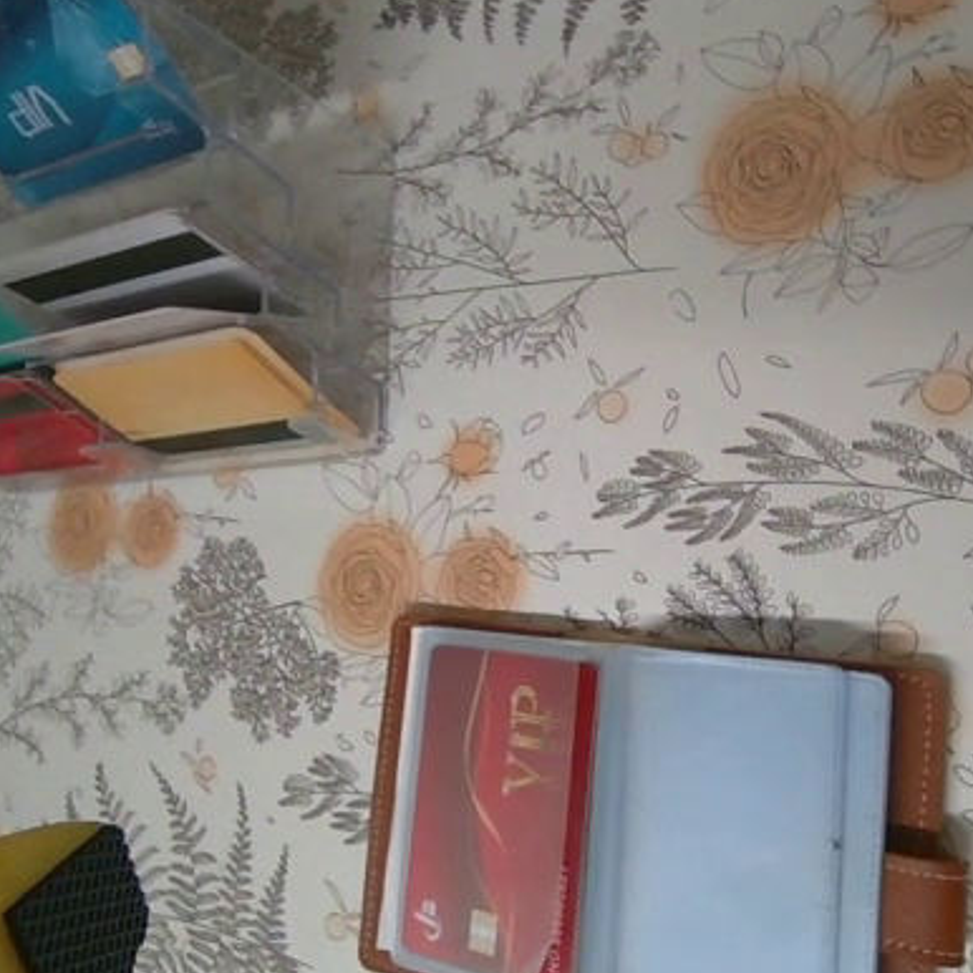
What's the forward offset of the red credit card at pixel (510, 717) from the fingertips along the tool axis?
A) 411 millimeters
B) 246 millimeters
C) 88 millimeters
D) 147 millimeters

D)

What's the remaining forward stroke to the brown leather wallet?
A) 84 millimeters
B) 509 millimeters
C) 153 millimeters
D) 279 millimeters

A)

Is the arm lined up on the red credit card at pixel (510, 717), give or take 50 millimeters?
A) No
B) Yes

A)

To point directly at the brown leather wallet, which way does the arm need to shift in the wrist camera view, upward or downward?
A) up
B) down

B)

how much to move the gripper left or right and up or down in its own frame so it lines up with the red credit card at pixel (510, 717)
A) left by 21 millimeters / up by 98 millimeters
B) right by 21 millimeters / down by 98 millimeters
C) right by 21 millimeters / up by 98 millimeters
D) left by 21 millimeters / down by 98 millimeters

D)

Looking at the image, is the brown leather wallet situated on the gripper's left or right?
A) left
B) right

B)

